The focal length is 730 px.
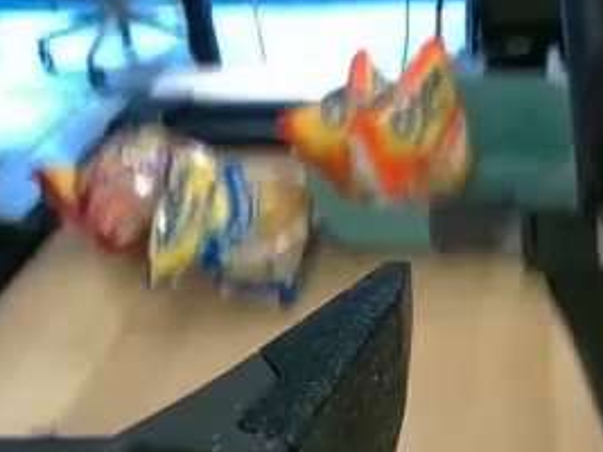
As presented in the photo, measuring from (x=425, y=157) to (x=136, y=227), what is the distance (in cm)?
20.8

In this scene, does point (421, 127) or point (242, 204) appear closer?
point (421, 127)

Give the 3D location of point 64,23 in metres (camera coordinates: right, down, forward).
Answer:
(-1.024, -0.903, 3.480)

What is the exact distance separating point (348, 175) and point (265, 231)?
2.92 inches

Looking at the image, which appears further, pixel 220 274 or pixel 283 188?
pixel 283 188

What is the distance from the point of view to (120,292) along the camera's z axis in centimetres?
55.6

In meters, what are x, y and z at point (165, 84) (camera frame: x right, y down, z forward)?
(-0.137, -0.149, 0.804)

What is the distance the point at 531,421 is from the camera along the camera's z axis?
39.8 cm

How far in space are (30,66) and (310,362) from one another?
11.315 feet

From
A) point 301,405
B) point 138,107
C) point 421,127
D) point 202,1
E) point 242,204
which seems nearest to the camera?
point 301,405

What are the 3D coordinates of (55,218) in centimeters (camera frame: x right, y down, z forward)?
(-18.5, -0.8, 62.8)

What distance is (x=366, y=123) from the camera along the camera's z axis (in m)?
0.49

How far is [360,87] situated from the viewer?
52.2 centimetres

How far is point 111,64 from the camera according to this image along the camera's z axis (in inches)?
124.81

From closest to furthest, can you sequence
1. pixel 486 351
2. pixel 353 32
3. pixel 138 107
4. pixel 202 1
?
pixel 486 351 → pixel 138 107 → pixel 202 1 → pixel 353 32

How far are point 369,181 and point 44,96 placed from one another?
2.75 metres

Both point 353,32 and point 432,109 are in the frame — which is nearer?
point 432,109

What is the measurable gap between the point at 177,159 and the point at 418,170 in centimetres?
19.5

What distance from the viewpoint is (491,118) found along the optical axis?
0.58m

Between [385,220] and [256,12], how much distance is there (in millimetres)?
2761

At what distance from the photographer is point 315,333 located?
8.3 centimetres

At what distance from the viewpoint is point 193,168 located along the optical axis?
1.903 feet

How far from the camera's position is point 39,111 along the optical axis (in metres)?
2.91
